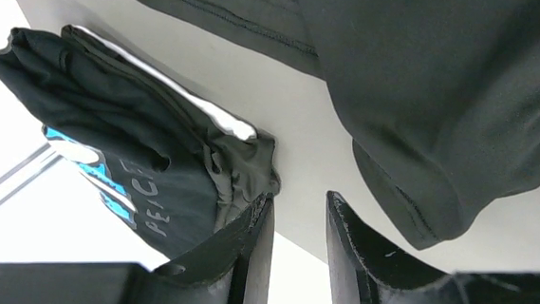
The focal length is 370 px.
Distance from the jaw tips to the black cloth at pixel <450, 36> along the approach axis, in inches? ~2.1 in
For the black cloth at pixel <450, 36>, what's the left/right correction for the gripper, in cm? right 6.2 cm
